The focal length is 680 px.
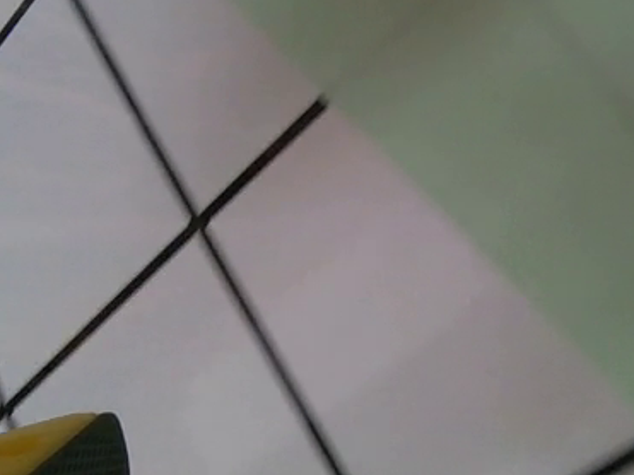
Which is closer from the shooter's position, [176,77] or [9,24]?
[176,77]

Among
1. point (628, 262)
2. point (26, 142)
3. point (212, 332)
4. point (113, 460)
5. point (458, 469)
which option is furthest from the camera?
point (26, 142)

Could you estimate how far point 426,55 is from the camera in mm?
146

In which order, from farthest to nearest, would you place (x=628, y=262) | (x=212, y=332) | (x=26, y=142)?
(x=26, y=142) → (x=212, y=332) → (x=628, y=262)

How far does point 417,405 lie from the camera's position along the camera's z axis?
150mm

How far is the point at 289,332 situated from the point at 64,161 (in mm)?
94

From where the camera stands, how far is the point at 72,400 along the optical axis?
0.211 meters

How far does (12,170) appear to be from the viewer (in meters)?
0.225

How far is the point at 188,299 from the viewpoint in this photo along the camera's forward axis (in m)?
0.185

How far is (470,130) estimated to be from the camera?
14.1 cm

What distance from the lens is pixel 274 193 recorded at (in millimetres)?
170

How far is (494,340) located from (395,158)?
0.046m

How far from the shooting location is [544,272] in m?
0.133

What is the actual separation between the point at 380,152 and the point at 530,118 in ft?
0.116

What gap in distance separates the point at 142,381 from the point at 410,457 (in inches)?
3.23

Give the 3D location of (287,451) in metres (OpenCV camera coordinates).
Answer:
(-0.007, 0.052, 0.169)

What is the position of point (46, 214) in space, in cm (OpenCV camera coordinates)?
(-8.2, -0.7, 21.6)

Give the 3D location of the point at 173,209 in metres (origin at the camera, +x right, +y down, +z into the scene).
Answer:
(-0.038, -0.008, 0.188)

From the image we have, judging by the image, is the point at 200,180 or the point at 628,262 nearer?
the point at 628,262

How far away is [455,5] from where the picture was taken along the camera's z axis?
0.467 feet

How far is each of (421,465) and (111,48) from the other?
0.143 m

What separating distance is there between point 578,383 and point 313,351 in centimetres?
6.2

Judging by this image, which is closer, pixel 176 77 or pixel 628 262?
pixel 628 262
